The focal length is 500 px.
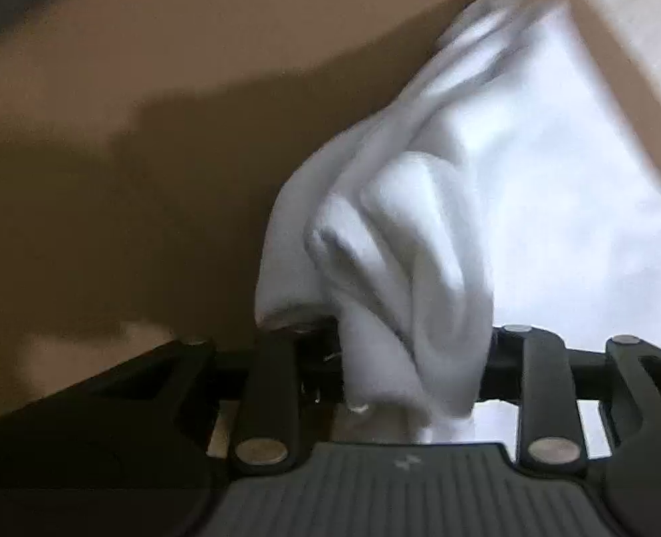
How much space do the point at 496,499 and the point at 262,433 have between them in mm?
35

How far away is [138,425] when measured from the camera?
7.1 centimetres

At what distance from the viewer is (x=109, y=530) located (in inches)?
2.07

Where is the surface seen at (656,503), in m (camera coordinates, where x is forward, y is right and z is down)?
(0.048, 0.039, 0.031)

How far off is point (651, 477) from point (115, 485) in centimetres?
7.1

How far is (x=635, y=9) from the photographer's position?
539mm

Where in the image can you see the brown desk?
(164,79)

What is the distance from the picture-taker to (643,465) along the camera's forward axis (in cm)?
5.4

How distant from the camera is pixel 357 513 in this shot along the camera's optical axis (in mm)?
57

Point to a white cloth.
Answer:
(464, 192)

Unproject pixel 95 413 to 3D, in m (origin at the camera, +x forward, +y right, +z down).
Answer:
(0.074, -0.039, 0.024)

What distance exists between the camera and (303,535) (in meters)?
0.05

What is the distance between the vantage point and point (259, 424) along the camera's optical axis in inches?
2.96

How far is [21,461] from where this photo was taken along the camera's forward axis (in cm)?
6.1
